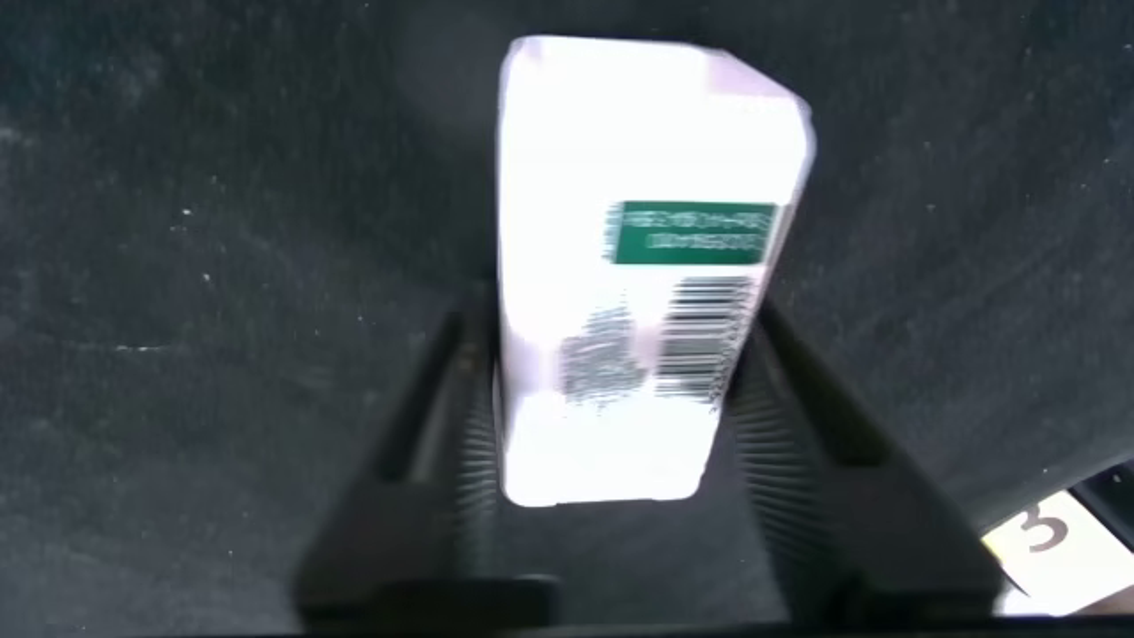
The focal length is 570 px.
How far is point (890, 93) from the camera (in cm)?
11.1
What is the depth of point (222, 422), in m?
0.144
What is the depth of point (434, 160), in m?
0.109
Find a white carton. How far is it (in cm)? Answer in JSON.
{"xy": [660, 147], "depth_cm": 7.4}
